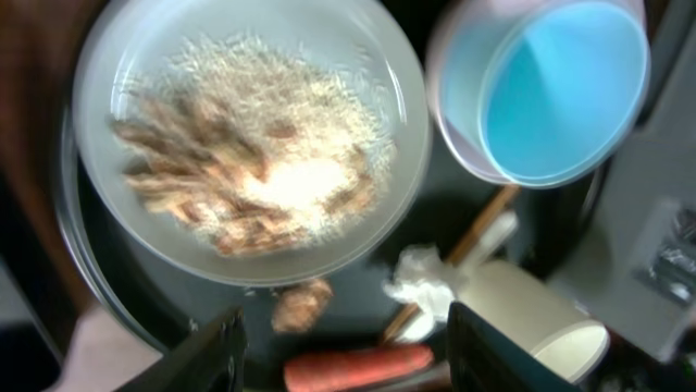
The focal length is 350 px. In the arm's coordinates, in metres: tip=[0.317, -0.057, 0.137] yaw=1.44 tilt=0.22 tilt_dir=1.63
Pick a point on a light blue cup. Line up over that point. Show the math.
Light blue cup: pixel (545, 71)
Where the gripper would land: (302, 171)
Error right in the image ≈ 0.132 m
Error up in the image ≈ 0.056 m
Image right, in the arm's axes = (cos(yaw), sin(yaw)) = (cos(1.44), sin(1.44)) = (0.130, 0.991)
Image up, in the arm's axes = (-sin(yaw), cos(yaw)) = (-0.991, 0.130)
Move = error right · image right + error up · image up = 0.132 · (0.130, 0.991) + 0.056 · (-0.991, 0.130) = (-0.038, 0.138) m
Target = tip + move = (0.317, -0.057) + (-0.038, 0.138) = (0.279, 0.081) m
Distance to move = √((-0.038)² + 0.138²) = 0.143 m
Lined up before moving (within 0.02 m)? 0.143 ≥ 0.02, so no
